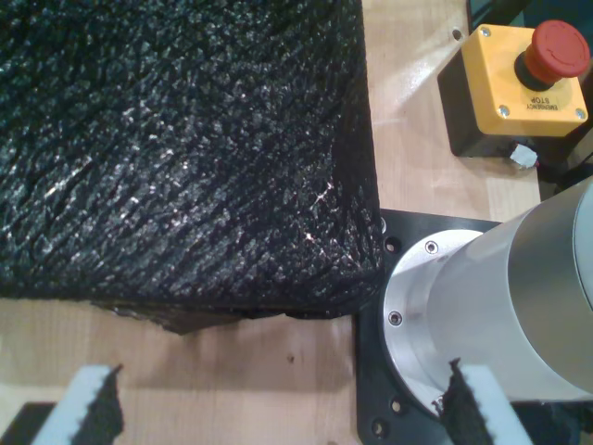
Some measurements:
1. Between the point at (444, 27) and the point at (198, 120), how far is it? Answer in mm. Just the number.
266
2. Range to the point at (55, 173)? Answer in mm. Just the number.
231
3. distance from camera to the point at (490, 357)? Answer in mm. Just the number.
259
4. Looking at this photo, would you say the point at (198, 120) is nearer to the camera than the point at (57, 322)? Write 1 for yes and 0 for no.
1
